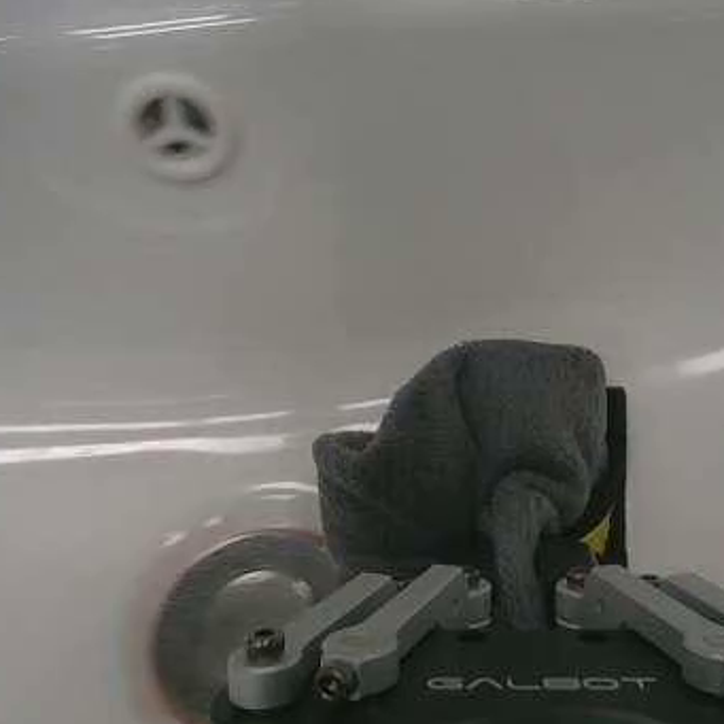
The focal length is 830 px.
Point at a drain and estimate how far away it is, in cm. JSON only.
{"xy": [177, 126], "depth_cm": 22.6}
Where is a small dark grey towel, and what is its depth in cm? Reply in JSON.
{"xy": [485, 457], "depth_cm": 18.6}
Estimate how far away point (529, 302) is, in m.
0.26
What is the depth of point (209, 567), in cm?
26.2
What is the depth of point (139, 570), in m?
0.27
